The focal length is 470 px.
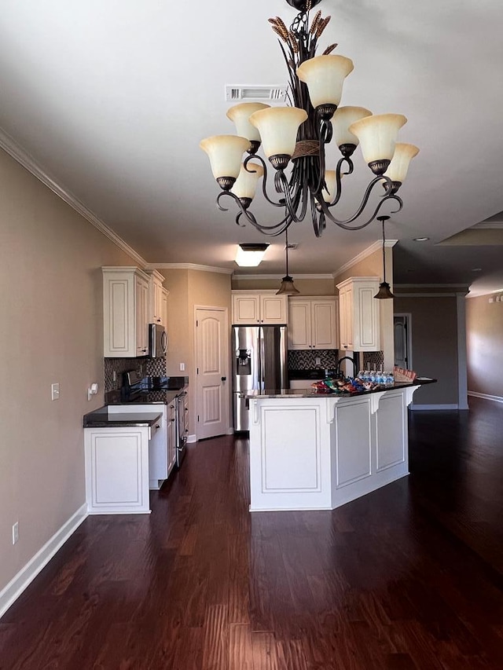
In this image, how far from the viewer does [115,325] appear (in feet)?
15.1

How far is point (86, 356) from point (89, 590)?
1904 millimetres

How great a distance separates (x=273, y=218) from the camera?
4613 mm

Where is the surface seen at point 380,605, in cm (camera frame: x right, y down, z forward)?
(70, 145, 254)

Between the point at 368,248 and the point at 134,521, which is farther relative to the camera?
the point at 368,248

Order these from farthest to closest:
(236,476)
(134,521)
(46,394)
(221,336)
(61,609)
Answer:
(221,336)
(236,476)
(134,521)
(46,394)
(61,609)

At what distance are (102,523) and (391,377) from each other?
10.2ft

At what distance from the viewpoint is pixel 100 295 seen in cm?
450

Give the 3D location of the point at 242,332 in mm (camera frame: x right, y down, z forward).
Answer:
(-144, -37, 7496)

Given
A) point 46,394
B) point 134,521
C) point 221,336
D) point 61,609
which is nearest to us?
point 61,609

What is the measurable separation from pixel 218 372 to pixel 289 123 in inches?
233

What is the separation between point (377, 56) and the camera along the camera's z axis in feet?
6.81

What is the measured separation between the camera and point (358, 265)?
6.60m

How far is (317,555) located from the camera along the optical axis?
3164mm

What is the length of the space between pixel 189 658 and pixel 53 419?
187 centimetres

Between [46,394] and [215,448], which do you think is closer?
[46,394]

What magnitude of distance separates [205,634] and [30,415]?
64.9 inches

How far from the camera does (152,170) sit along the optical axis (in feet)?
10.8

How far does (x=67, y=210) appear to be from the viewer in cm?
372

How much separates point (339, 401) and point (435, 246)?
3.13 m

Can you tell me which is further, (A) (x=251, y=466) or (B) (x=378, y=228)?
(B) (x=378, y=228)

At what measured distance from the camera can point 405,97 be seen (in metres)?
2.41

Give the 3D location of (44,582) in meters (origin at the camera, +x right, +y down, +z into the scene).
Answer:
(-1.26, 1.50, 2.87)
